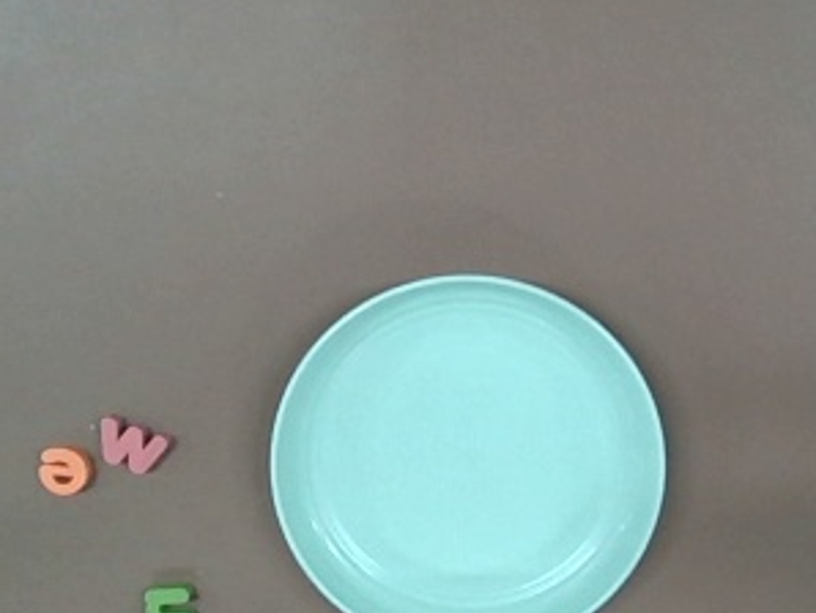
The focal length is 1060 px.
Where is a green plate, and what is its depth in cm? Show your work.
Position in the image: (472, 461)
Endpoints: (269, 465), (666, 465)
Span in the image = 666 - 269 = 397 px
Actual span ≈ 20.1 cm
Depth = focal length × actual span / span in the image = 1060 × 20.1 / 397 = 53.7 cm
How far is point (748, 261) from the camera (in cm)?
54.5
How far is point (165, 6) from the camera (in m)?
0.525
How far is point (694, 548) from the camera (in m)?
0.568
